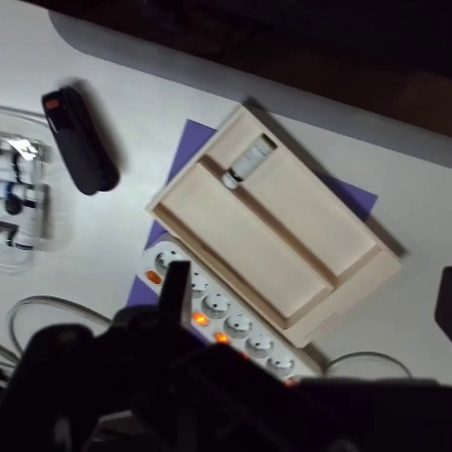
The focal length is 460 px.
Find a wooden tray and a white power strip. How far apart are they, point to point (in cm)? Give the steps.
Wooden tray: at (271, 231), depth ≈ 60.1 cm
White power strip: at (226, 322), depth ≈ 65.3 cm
Gap in the image plane ≈ 14.2 cm
Depth gap = 65.3 - 60.1 = 5.2 cm
Total distance = √(gap in the image plane² + depth gap²) = √(14.2² + 5.2²) = 15.1 cm
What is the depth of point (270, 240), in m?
0.616
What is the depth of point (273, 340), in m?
0.657
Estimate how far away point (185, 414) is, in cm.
9.7
